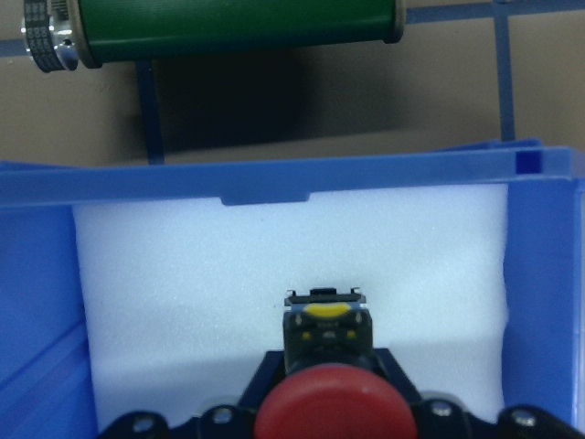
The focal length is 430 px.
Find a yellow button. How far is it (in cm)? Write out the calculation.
Position in the image: (317, 310)
Endpoints: (303, 310), (349, 310)
Apparent size = 349 − 303 = 46 px
Physical size ≈ 1.7 cm
Depth = focal length × physical size ÷ apparent size = 430 × 1.7 ÷ 46 = 15.9 cm
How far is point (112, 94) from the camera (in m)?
0.269
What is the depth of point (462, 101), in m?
0.289
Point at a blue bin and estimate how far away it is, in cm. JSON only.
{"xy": [46, 372], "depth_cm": 20.8}
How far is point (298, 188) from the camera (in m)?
0.143
